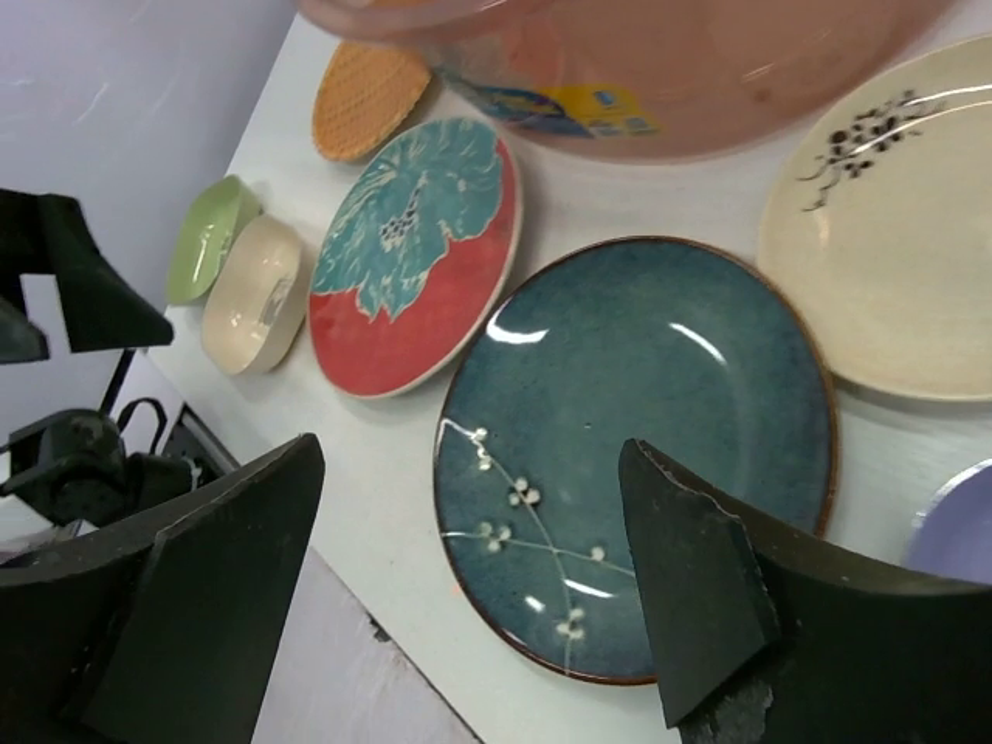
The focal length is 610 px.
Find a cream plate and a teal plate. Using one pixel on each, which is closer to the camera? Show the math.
Cream plate: pixel (876, 228), depth ≈ 25.5 cm
Teal plate: pixel (656, 340), depth ≈ 30.1 cm
Depths: 25.5 < 30.1
Closer to the camera: cream plate
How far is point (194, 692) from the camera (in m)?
0.09
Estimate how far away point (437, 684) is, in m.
0.34
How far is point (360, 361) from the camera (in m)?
0.44
